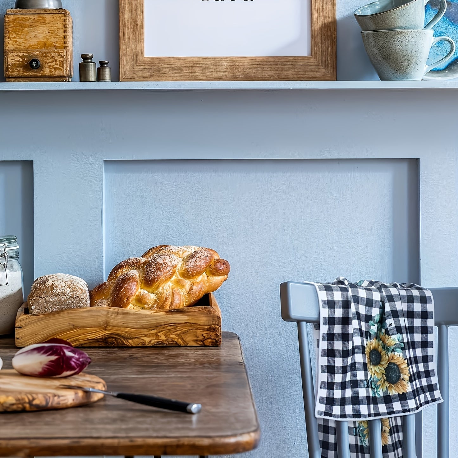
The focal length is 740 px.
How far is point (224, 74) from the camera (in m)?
1.362
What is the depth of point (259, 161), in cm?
141.6
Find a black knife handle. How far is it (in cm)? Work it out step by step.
Location: (160, 403)
Opposite edges: (117, 395), (199, 409)
Size in the image = sqrt((199 - 117)^2 + (409 - 395)^2) = 83 px
Real size ≈ 10.4 cm
Depth = focal length * real size / size in the image = 740 * 10.4 / 83 = 92.7 cm
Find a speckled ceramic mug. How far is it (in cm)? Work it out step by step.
Location: (402, 52)
Opposite edges: (366, 51), (454, 52)
Size in the image = sqrt((454 - 366)^2 + (52 - 51)^2) = 88 px
Real size ≈ 15.2 cm
Depth = focal length * real size / size in the image = 740 * 15.2 / 88 = 127.8 cm
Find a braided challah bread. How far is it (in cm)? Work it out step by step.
Location: (163, 279)
Opposite edges: (90, 294), (229, 265)
Size in the image = sqrt((229 - 90)^2 + (294 - 265)^2) = 142 px
Real size ≈ 23.5 cm
Depth = focal length * real size / size in the image = 740 * 23.5 / 142 = 122.5 cm
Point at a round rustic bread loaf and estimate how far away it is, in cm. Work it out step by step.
Location: (57, 294)
Opposite edges: (27, 298), (88, 289)
Size in the image = sqrt((88 - 27)^2 + (298 - 289)^2) = 62 px
Real size ≈ 9.9 cm
Depth = focal length * real size / size in the image = 740 * 9.9 / 62 = 118.2 cm
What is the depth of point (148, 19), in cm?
136.4
